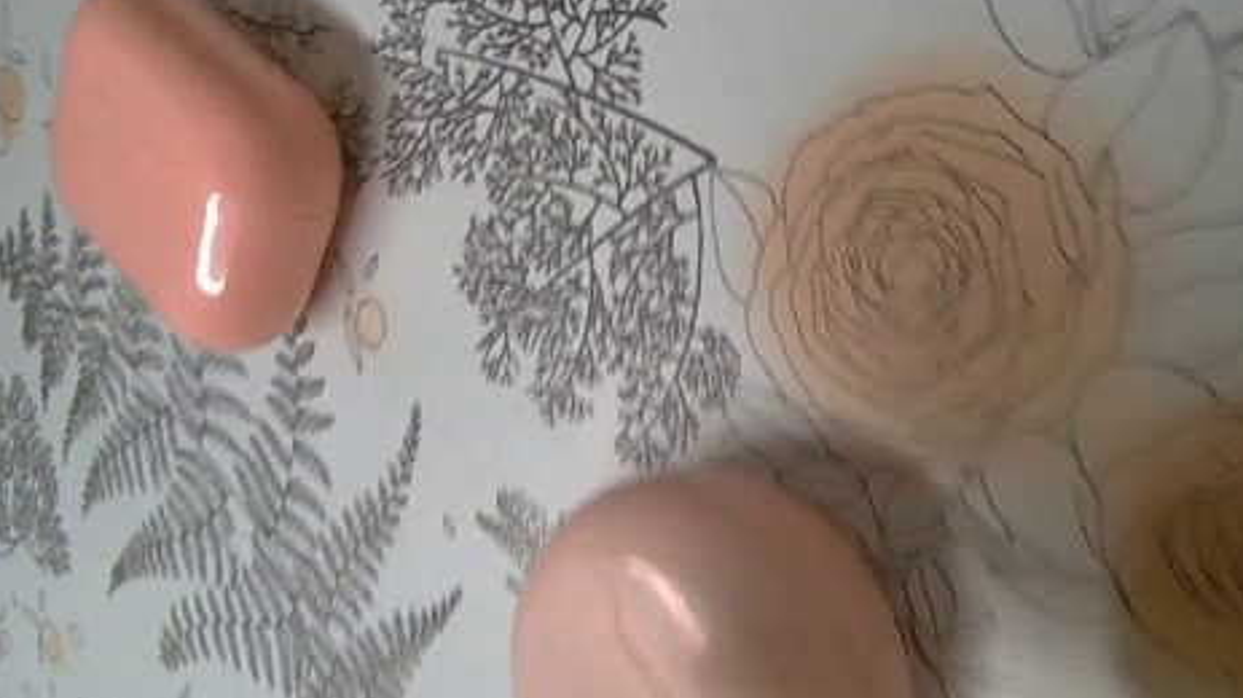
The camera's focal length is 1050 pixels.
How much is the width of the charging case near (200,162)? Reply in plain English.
The charging case near (200,162) is approximately 2.2 inches in width.
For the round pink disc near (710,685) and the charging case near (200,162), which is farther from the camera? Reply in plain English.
Given the round pink disc near (710,685) and the charging case near (200,162), the farther one from the lens is the charging case.
